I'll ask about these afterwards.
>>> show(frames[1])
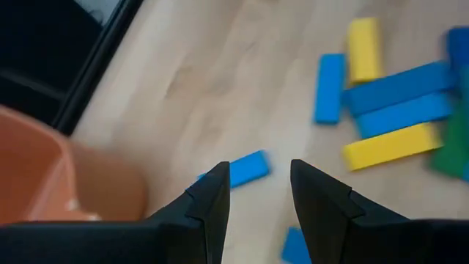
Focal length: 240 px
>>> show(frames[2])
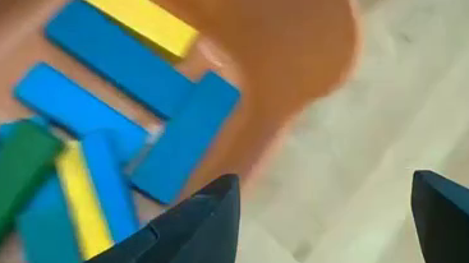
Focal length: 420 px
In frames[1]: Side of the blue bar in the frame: right.
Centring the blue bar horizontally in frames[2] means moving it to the right.
